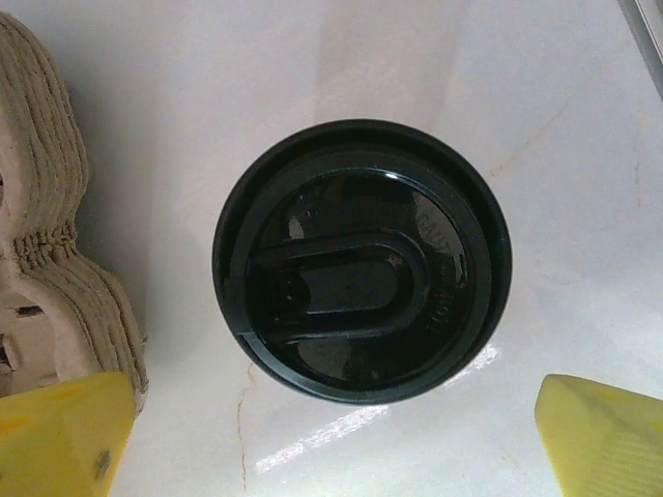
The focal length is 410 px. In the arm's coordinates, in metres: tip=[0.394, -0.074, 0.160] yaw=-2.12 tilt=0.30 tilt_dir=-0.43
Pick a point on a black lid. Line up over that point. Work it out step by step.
Black lid: at (363, 256)
Spot straight below the gripper: (338, 348)
Gap right in the image ≈ 0.007 m
Gap up in the image ≈ 0.029 m
Image right, in the arm's axes = (cos(yaw), sin(yaw)) = (cos(-2.12), sin(-2.12)) = (-0.522, -0.853)
Image up, in the arm's axes = (-sin(yaw), cos(yaw)) = (0.853, -0.522)
Move = gap right × image right + gap up × image up = 0.007 × (-0.522, -0.853) + 0.029 × (0.853, -0.522) = (0.021, -0.021) m
New position = tip + move = (0.394, -0.074) + (0.021, -0.021) = (0.415, -0.095) m
Length of the move = √(0.021² + (-0.021)²) = 0.030 m
Lined up before the move (within 0.02 m)? 0.030 ≥ 0.02, so no
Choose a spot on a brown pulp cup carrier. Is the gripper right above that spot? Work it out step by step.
Brown pulp cup carrier: at (67, 321)
Spot straight below the gripper: (338, 348)
Gap right in the image ≈ -0.113 m
Gap up in the image ≈ -0.009 m (measured parallel to the ground, though from here the point appears above the landing spot)
Image right, in the arm's axes = (cos(yaw), sin(yaw)) = (cos(-2.12), sin(-2.12)) = (-0.522, -0.853)
Image up, in the arm's axes = (-sin(yaw), cos(yaw)) = (0.853, -0.522)
Move = gap right × image right + gap up × image up = -0.113 × (-0.522, -0.853) + (-0.009) × (0.853, -0.522) = (0.051, 0.101) m
New position = tip + move = (0.394, -0.074) + (0.051, 0.101) = (0.445, 0.027) m
Length of the move = √(0.051² + 0.101²) = 0.113 m
Lined up (within 0.02 m)? 0.113 ≥ 0.02, so no
